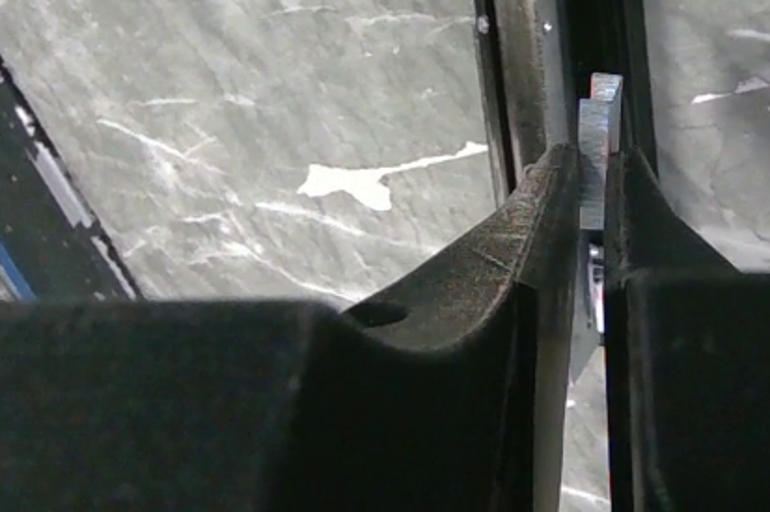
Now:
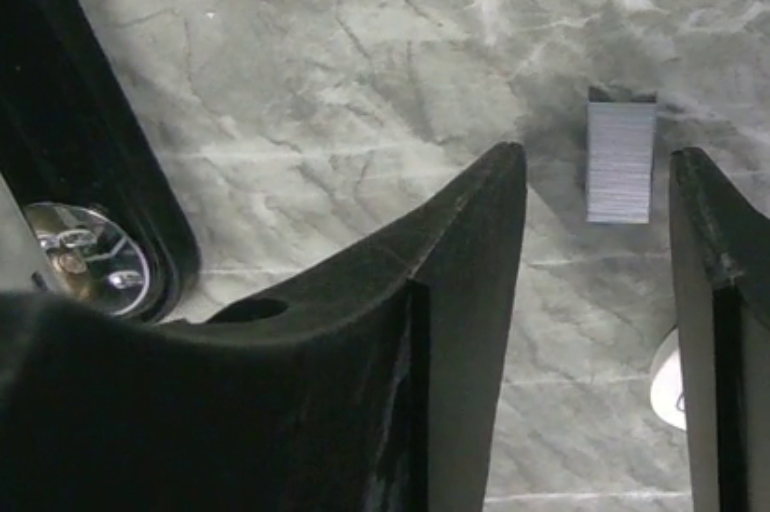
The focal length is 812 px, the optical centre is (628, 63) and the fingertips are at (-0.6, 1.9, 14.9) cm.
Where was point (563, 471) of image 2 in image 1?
out of view
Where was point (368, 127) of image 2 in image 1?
out of view
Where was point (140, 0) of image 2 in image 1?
[698, 114]
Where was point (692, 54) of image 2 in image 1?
out of view
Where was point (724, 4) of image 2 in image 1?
out of view
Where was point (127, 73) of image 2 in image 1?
[666, 161]
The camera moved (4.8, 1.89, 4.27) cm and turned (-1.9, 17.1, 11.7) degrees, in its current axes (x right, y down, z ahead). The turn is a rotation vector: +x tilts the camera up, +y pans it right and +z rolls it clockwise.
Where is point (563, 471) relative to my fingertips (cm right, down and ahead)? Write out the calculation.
In image 1: out of view, so can't triangulate
Depth by eye ≈ 19.5 cm
Right of the camera = (x - centre x) * depth / focal length = (563 - 628) * 19.5 / 812 = -1.6 cm
Down from the camera = (y - centre y) * depth / focal length = (471 - 63) * 19.5 / 812 = 9.8 cm
From the fingertips = (right, down, depth) - fingertips = (-1.6, 9.8, 19.5) - (-0.6, 1.9, 14.9) = (-1.0, 7.9, 4.6) cm
Is that point where the fingertips would close? no
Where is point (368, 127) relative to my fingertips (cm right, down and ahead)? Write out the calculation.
In image 1: out of view, so can't triangulate
Depth by eye ≈ 15.3 cm
Right of the camera = (x - centre x) * depth / focal length = (368 - 628) * 15.3 / 812 = -4.9 cm
Down from the camera = (y - centre y) * depth / focal length = (127 - 63) * 15.3 / 812 = 1.2 cm
From the fingertips = (right, down, depth) - fingertips = (-4.9, 1.2, 15.3) - (-0.6, 1.9, 14.9) = (-4.3, -0.7, 0.4) cm
Is that point where the fingertips would close? maybe
